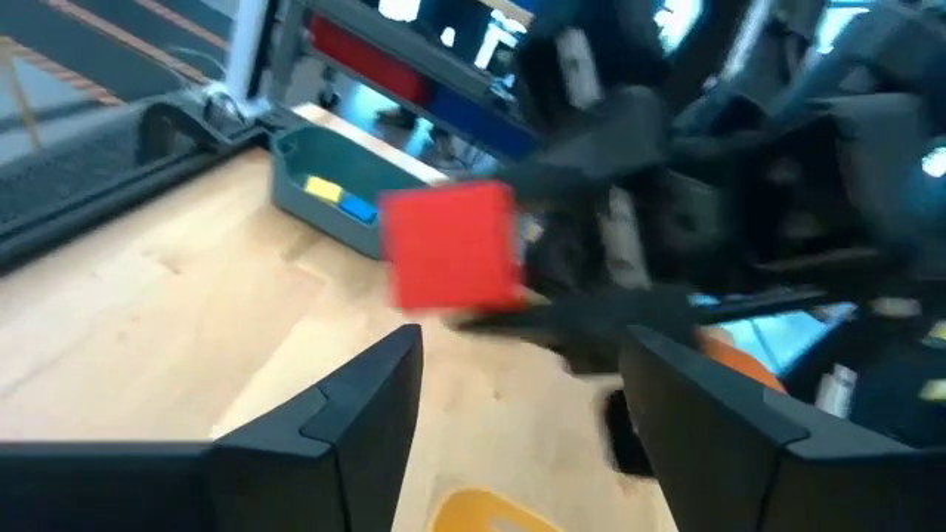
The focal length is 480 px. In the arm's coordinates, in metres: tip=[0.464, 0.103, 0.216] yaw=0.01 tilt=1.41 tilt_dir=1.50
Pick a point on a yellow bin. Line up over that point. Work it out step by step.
Yellow bin: at (475, 510)
Going straight down, the gripper lands: below the picture
Error right in the picture: about 0.068 m
Error up in the picture: about 0.077 m
Picture right, in the arm's axes = (cos(yaw), sin(yaw)) = (cos(0.01), sin(0.01)) = (1.000, 0.010)
Picture up, in the arm's axes = (-sin(yaw), cos(yaw)) = (-0.010, 1.000)
Move = error right * picture right + error up * picture up = 0.068 * (1.000, 0.010) + 0.077 * (-0.010, 1.000) = (0.067, 0.078) m
Target = tip + move = (0.464, 0.103) + (0.067, 0.078) = (0.531, 0.181) m
Distance to move = sqrt(0.067^2 + 0.078^2) = 0.103 m
Already lined up (within 0.02 m)? 0.103 >= 0.02, so no
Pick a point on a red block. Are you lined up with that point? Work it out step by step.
Red block: at (448, 223)
Going straight down, the gripper lands: below the picture
Error right in the picture: about -0.025 m
Error up in the picture: about 0.020 m
Picture right, in the arm's axes = (cos(yaw), sin(yaw)) = (cos(0.01), sin(0.01)) = (1.000, 0.010)
Picture up, in the arm's axes = (-sin(yaw), cos(yaw)) = (-0.010, 1.000)
Move = error right * picture right + error up * picture up = -0.025 * (1.000, 0.010) + 0.020 * (-0.010, 1.000) = (-0.025, 0.020) m
Target = tip + move = (0.464, 0.103) + (-0.025, 0.020) = (0.439, 0.123) m
Distance to move = sqrt((-0.025)^2 + 0.020^2) = 0.032 m
Lined up (within 0.02 m)? 0.032 >= 0.02, so no
